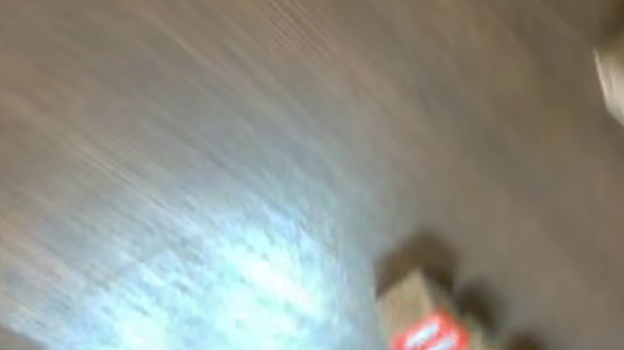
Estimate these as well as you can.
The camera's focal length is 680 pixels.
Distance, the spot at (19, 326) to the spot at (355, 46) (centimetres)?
21.7 cm
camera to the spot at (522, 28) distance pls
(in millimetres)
290 mm
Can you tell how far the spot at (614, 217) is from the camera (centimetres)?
35.7 cm
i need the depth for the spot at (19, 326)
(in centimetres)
34.0 cm
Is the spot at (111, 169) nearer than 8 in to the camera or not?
No
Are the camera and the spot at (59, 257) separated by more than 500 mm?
No
